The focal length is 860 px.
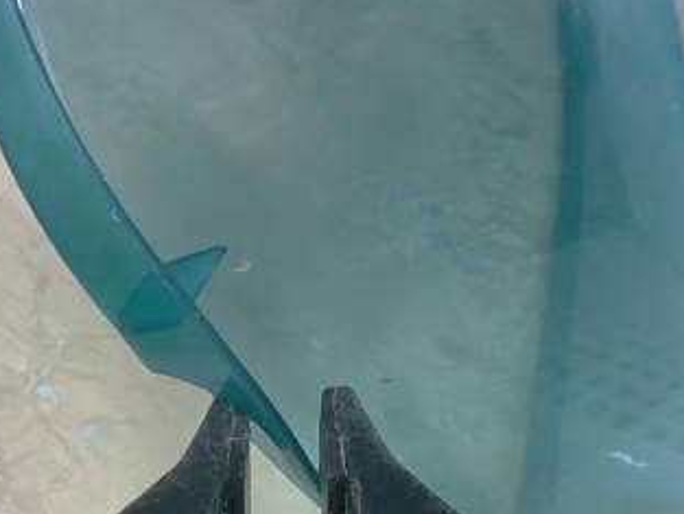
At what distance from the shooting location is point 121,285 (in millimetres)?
105

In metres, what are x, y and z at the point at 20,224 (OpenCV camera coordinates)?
(-0.125, -0.013, 0.330)

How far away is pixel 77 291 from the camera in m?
0.316

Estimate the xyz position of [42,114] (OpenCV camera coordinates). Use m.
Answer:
(-0.035, -0.017, 0.101)

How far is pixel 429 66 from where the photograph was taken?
0.221 m

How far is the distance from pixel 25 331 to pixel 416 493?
0.794 ft

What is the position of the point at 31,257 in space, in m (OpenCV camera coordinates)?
(-0.119, 0.000, 0.322)

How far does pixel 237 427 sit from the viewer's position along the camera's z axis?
121mm

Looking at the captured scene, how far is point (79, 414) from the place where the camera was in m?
0.289

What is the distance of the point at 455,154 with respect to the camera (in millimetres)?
217

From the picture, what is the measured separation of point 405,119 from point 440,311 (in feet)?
0.158

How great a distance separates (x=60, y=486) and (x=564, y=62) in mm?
203

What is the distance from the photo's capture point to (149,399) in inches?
11.66

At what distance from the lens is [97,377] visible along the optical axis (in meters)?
0.298

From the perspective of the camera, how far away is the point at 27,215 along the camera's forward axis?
0.332 m
